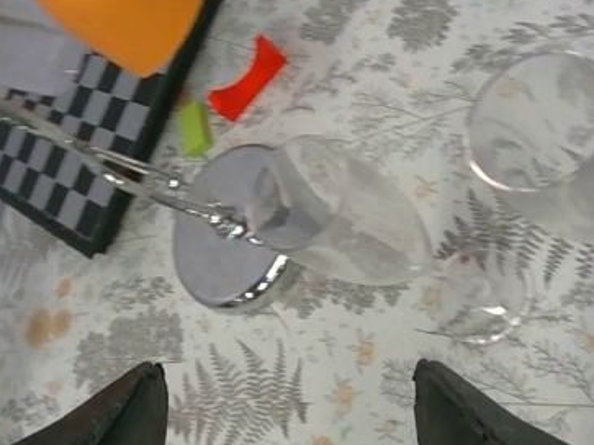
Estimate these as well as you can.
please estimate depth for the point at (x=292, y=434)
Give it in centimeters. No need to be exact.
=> 52 centimetres or so.
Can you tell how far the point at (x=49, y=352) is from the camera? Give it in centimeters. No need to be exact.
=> The point at (x=49, y=352) sits about 73 centimetres away.
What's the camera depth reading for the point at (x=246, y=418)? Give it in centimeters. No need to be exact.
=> About 55 centimetres.
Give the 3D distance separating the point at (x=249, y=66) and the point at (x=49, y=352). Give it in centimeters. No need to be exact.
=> Roughly 36 centimetres.
